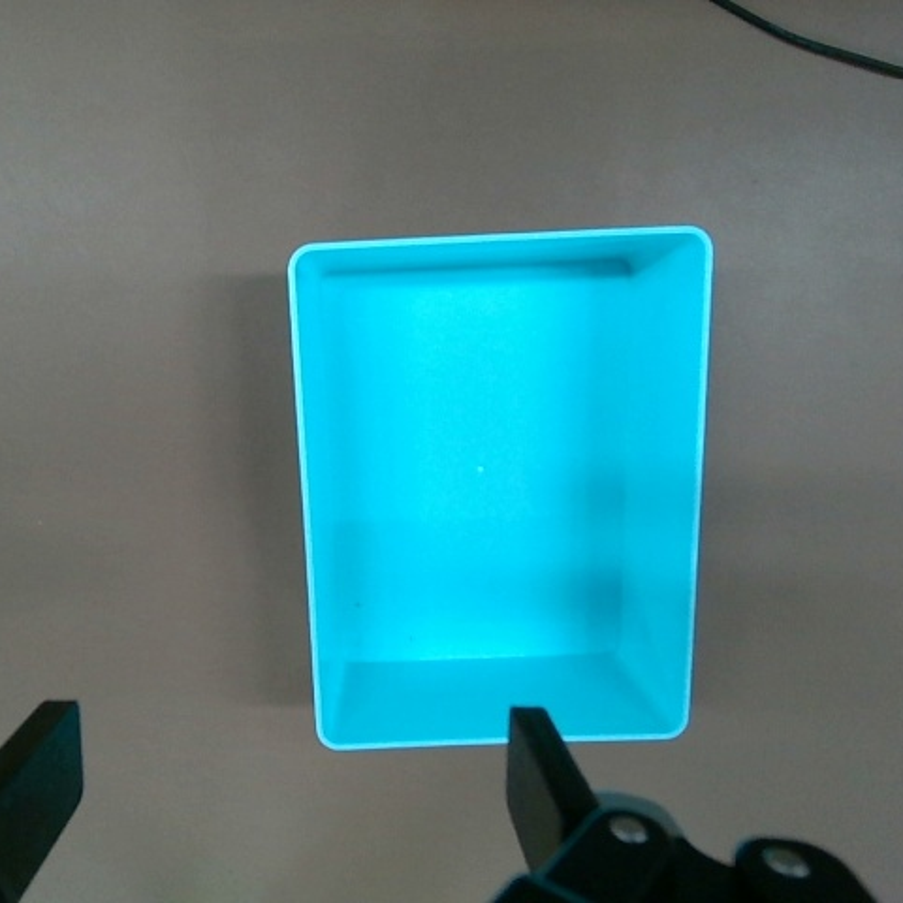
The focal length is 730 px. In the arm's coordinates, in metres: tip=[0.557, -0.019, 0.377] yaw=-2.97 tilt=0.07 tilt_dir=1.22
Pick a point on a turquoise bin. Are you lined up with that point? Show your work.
Turquoise bin: pixel (501, 386)
Going straight down, the gripper lands at: (346, 445)
Error right in the image ≈ 0.113 m
Error up in the image ≈ 0.042 m
Image right, in the arm's axes = (cos(yaw), sin(yaw)) = (cos(-2.97), sin(-2.97)) = (-0.985, -0.171)
Image up, in the arm's axes = (-sin(yaw), cos(yaw)) = (0.171, -0.985)
Move = error right × image right + error up × image up = 0.113 × (-0.985, -0.171) + 0.042 × (0.171, -0.985) = (-0.104, -0.061) m
New position = tip + move = (0.557, -0.019) + (-0.104, -0.061) = (0.453, -0.080) m
Length of the move = √((-0.104)² + (-0.061)²) = 0.121 m
Lined up (within 0.02 m)? 0.121 ≥ 0.02, so no
